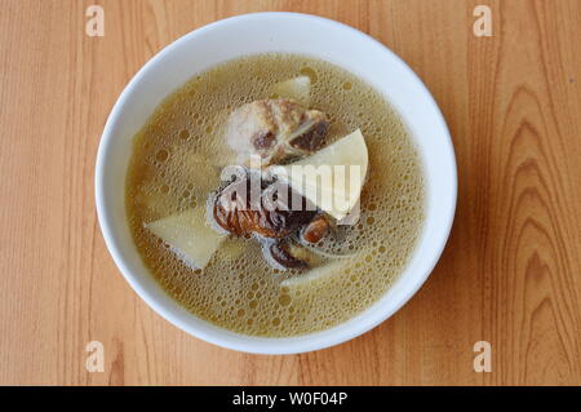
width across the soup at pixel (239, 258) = 5.5 inches
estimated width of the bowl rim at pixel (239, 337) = 6.2 inches
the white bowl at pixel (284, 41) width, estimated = 6.5 inches
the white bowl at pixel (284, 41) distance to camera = 19.3 inches
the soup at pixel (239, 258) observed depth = 18.9 inches
